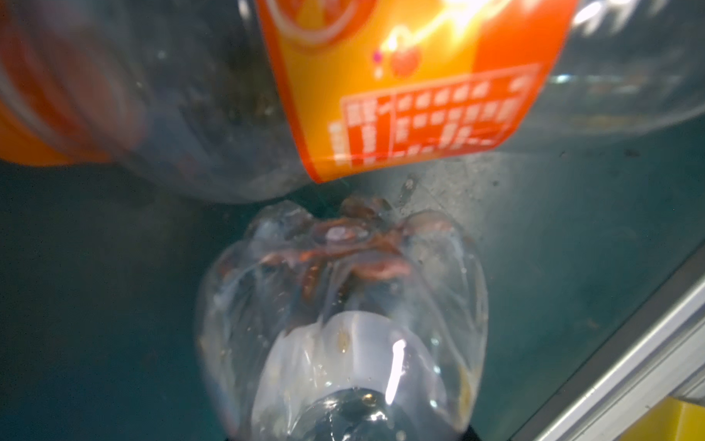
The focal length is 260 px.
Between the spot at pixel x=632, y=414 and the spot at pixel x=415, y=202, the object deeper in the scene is the spot at pixel x=632, y=414.
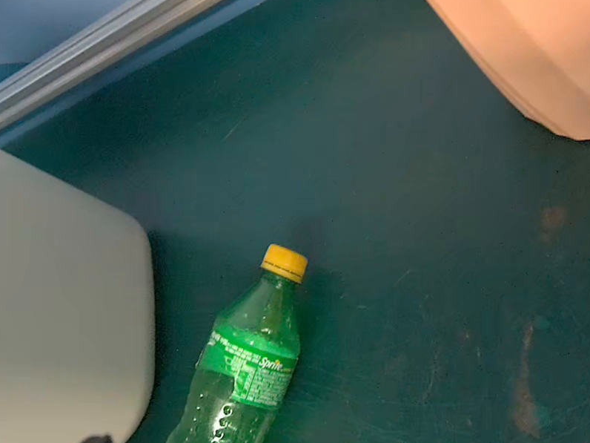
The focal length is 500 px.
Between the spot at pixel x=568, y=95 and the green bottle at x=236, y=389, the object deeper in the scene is the green bottle at x=236, y=389.
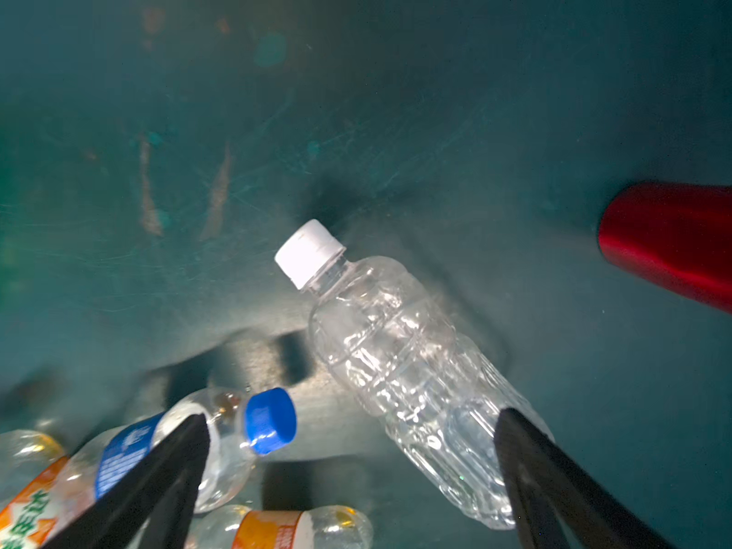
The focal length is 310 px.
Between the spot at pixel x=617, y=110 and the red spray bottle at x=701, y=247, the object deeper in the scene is the spot at pixel x=617, y=110.
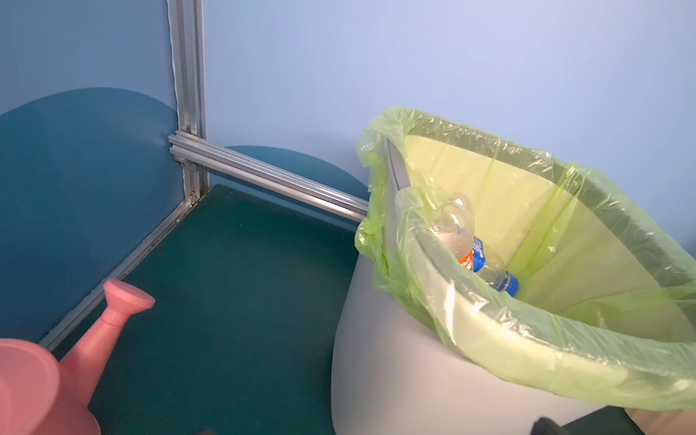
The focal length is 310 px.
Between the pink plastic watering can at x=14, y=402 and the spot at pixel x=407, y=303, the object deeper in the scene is the pink plastic watering can at x=14, y=402.
